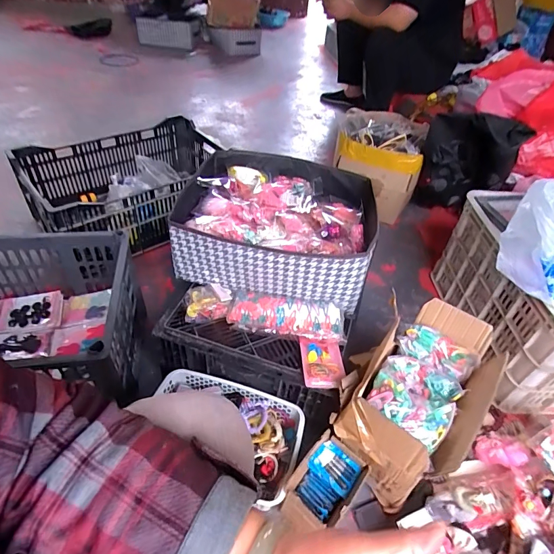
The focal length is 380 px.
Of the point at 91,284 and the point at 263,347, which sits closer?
the point at 263,347

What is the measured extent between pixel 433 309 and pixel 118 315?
2.107ft

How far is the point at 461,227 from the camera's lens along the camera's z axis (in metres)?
1.05

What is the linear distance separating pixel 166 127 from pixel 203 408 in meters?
1.31

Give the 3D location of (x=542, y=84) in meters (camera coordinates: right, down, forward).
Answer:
(0.955, -0.692, 1.354)

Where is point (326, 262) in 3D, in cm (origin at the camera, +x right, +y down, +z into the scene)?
(9.0, -2.7, 69.1)

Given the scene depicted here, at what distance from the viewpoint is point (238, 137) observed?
6.207 ft

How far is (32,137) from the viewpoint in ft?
6.04

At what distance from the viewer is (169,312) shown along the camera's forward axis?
0.80 m

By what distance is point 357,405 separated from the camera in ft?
1.98

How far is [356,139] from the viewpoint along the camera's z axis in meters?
1.28

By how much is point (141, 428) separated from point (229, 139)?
1.80m

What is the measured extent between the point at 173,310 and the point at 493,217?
2.665ft

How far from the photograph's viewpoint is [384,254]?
4.265 ft

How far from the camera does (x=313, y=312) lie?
29.66 inches

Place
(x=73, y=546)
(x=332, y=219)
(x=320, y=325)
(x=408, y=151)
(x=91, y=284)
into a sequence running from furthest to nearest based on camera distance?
(x=408, y=151) > (x=91, y=284) > (x=332, y=219) > (x=320, y=325) > (x=73, y=546)

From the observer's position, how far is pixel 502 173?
48.71 inches

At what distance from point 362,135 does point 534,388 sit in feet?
2.91

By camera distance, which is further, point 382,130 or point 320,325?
point 382,130

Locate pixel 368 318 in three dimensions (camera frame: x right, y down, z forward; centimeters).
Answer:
(26.1, 11.9, 108.1)

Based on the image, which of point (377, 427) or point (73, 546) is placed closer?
point (73, 546)

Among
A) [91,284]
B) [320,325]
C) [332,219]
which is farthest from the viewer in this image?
[91,284]

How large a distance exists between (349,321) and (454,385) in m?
0.23
